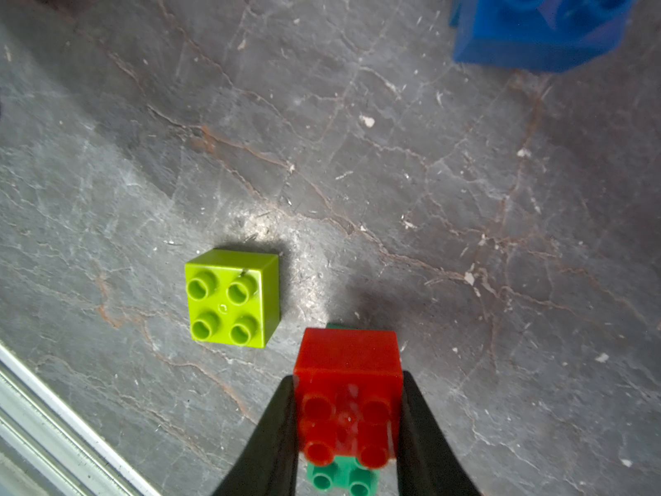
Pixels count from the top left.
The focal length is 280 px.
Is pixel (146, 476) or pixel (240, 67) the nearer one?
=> pixel (240, 67)
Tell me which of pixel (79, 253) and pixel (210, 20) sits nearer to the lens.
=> pixel (210, 20)
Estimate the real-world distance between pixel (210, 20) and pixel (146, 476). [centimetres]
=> around 22.6 cm
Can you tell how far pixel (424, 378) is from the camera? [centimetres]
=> around 12.7 cm
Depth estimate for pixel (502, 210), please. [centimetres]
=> around 10.3 cm
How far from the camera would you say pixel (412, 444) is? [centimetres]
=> around 6.9 cm
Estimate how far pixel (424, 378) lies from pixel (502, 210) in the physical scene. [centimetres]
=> around 7.7 cm
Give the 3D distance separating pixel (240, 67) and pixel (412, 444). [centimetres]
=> around 12.9 cm
